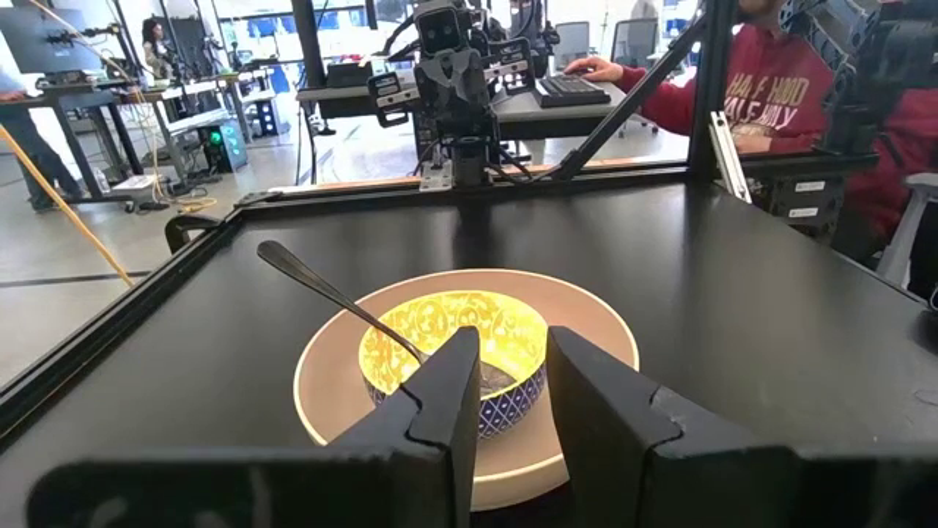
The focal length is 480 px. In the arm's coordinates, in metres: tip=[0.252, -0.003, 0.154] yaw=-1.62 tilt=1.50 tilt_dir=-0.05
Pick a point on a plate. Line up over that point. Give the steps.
Plate: at (559, 299)
Spot straight below the gripper: below the picture
Offset right in the picture ≈ 0.046 m
Offset up in the picture ≈ 0.227 m
Picture right, in the arm's axes = (cos(yaw), sin(yaw)) = (cos(-1.62), sin(-1.62)) = (-0.049, -0.999)
Picture up, in the arm's axes = (-sin(yaw), cos(yaw)) = (0.999, -0.049)
Move = offset right * picture right + offset up * picture up = 0.046 * (-0.049, -0.999) + 0.227 * (0.999, -0.049) = (0.225, -0.057) m
Goal = tip + move = (0.252, -0.003) + (0.225, -0.057) = (0.477, -0.060) m
Length of the move = sqrt(0.225^2 + (-0.057)^2) = 0.232 m
Already lined up (within 0.02 m)? 0.232 >= 0.02, so no
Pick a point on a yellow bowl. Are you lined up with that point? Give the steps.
Yellow bowl: at (431, 316)
Spot straight below the gripper: below the picture
Offset right in the picture ≈ -0.048 m
Offset up in the picture ≈ 0.205 m
Picture right, in the arm's axes = (cos(yaw), sin(yaw)) = (cos(-1.62), sin(-1.62)) = (-0.049, -0.999)
Picture up, in the arm's axes = (-sin(yaw), cos(yaw)) = (0.999, -0.049)
Move = offset right * picture right + offset up * picture up = -0.048 * (-0.049, -0.999) + 0.205 * (0.999, -0.049) = (0.207, 0.038) m
Goal = tip + move = (0.252, -0.003) + (0.207, 0.038) = (0.459, 0.035) m
Length of the move = sqrt(0.207^2 + 0.038^2) = 0.210 m
Lined up (within 0.02 m)? 0.210 >= 0.02, so no
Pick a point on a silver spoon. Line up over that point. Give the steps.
Silver spoon: at (493, 376)
Spot straight below the gripper: below the picture
Offset right in the picture ≈ -0.008 m
Offset up in the picture ≈ 0.163 m
Picture right, in the arm's axes = (cos(yaw), sin(yaw)) = (cos(-1.62), sin(-1.62)) = (-0.049, -0.999)
Picture up, in the arm's axes = (-sin(yaw), cos(yaw)) = (0.999, -0.049)
Move = offset right * picture right + offset up * picture up = -0.008 * (-0.049, -0.999) + 0.163 * (0.999, -0.049) = (0.163, 0.000) m
Goal = tip + move = (0.252, -0.003) + (0.163, 0.000) = (0.415, -0.003) m
Length of the move = sqrt(0.163^2 + 0.000^2) = 0.163 m
Already lined up (within 0.02 m)? 0.163 >= 0.02, so no
